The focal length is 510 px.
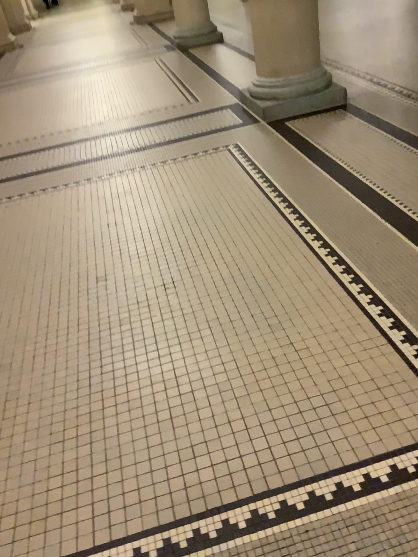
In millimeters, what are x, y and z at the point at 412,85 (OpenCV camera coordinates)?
(1790, -1701, 4375)

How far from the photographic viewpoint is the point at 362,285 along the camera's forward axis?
2.10m

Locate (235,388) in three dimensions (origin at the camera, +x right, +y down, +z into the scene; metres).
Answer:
(0.09, 0.38, 1.76)

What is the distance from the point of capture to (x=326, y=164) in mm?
3233

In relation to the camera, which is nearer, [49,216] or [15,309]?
[15,309]

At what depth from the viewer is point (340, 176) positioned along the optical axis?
3040 millimetres

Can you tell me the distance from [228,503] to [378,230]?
5.09 ft

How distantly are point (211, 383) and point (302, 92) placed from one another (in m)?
3.12

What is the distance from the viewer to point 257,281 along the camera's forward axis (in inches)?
89.2

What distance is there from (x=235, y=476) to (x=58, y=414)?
27.3 inches

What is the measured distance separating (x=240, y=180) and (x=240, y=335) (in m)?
1.53

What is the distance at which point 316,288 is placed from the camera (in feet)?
7.03

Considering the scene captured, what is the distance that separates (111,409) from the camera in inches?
70.0

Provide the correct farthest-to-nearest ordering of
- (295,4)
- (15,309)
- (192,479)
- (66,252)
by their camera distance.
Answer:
(295,4) → (66,252) → (15,309) → (192,479)

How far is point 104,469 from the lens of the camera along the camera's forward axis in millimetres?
1573

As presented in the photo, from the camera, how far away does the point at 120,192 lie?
11.2ft

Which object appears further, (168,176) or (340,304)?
(168,176)

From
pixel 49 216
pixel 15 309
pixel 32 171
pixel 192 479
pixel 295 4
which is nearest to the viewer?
pixel 192 479

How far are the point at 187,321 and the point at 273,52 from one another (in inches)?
112

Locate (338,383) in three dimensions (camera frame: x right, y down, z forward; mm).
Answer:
(432, 351, 1693)

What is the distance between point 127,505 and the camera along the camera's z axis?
57.3 inches

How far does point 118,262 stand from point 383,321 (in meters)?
1.38
